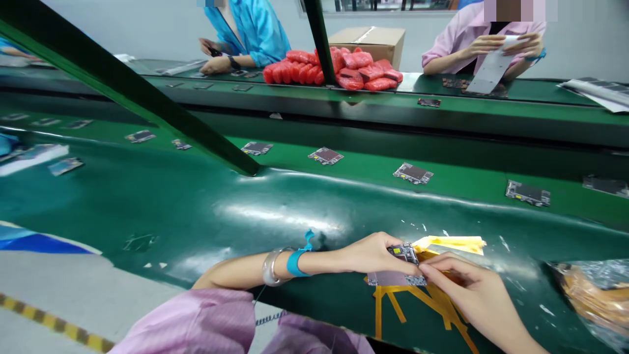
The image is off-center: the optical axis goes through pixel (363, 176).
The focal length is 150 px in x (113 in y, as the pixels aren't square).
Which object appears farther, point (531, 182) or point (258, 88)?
point (258, 88)

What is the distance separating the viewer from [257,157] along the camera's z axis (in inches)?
18.94

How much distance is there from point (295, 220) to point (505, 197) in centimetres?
51.0

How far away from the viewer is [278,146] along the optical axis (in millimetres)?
516

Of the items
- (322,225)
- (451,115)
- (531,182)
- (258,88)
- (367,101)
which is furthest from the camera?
(258,88)

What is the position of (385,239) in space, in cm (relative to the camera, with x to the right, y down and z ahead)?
(3.6, 13.5, 24.8)

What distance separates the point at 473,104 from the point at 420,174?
53.8 centimetres

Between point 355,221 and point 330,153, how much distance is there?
11.10 inches

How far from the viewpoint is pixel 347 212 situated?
0.360m

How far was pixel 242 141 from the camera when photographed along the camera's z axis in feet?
1.755

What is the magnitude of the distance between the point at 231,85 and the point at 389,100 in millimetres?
855

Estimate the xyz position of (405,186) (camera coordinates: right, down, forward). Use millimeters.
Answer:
(109, 35, 398)

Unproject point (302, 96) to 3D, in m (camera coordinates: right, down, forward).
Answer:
(-0.291, -0.510, 0.738)

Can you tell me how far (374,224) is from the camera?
343 millimetres

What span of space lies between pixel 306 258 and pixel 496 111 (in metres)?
0.865

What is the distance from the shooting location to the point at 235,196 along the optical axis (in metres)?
0.400

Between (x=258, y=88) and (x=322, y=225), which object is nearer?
(x=322, y=225)

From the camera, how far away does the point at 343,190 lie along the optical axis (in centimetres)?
38.7

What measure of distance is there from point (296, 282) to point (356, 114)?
0.690 meters

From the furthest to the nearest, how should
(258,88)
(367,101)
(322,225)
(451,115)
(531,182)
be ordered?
(258,88) > (367,101) > (451,115) > (531,182) > (322,225)

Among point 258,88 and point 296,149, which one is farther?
point 258,88

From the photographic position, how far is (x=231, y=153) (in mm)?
350

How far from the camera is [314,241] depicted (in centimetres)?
33.2
